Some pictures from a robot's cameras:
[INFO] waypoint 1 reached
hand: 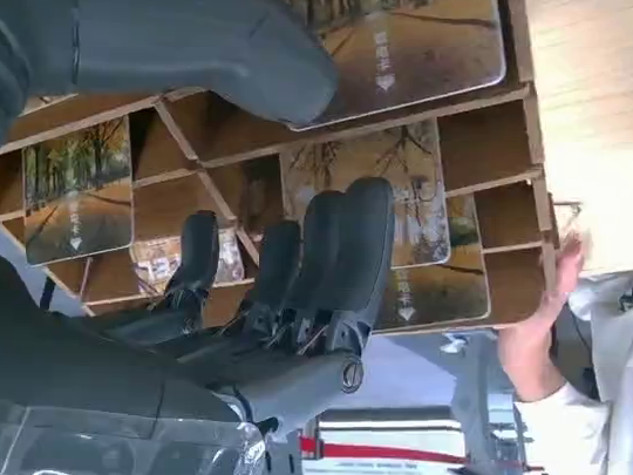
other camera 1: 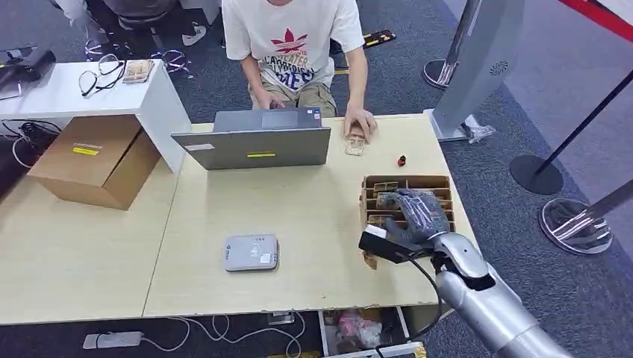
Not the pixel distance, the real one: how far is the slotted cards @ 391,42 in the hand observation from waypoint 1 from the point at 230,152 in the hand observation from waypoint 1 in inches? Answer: 2.4
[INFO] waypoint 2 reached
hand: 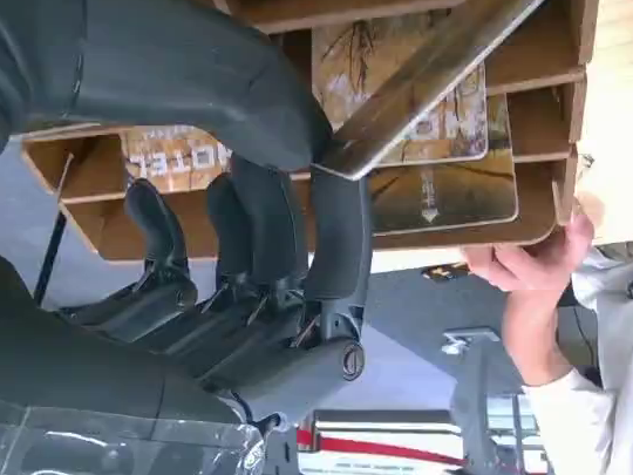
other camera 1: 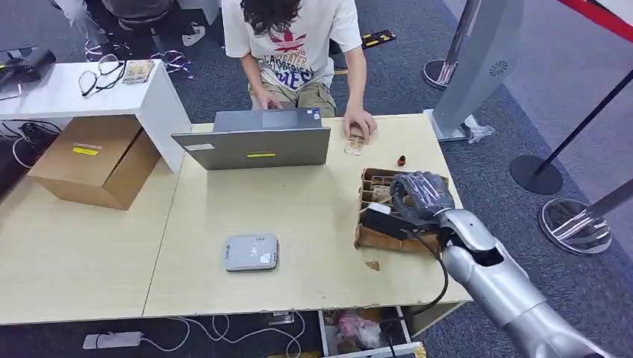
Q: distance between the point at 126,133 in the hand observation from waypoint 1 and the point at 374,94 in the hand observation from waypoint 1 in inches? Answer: 3.8
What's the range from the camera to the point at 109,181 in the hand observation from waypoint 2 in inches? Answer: 8.5
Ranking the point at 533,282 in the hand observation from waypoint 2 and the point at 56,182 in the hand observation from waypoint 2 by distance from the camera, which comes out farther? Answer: point at 533,282 in the hand observation from waypoint 2
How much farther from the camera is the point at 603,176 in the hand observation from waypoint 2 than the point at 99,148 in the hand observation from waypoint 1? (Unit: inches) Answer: 7.9
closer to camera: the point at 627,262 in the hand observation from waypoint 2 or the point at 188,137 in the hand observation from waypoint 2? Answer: point at 188,137 in the hand observation from waypoint 2
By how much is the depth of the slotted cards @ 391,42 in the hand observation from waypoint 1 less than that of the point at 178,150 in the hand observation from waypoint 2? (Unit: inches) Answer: 2.7
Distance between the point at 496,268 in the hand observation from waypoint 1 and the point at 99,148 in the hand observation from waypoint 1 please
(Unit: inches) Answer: 5.8
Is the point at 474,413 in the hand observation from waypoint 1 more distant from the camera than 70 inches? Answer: yes
